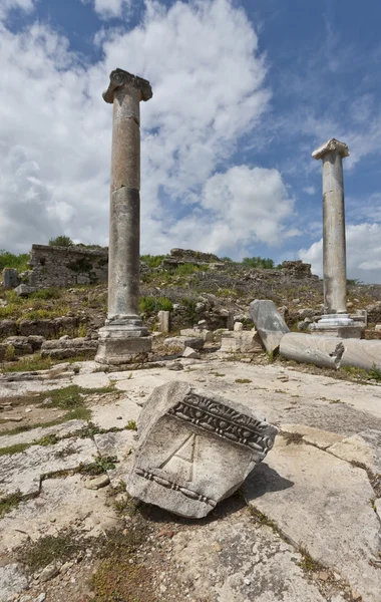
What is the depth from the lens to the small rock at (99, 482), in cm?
197.7
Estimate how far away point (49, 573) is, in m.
1.325
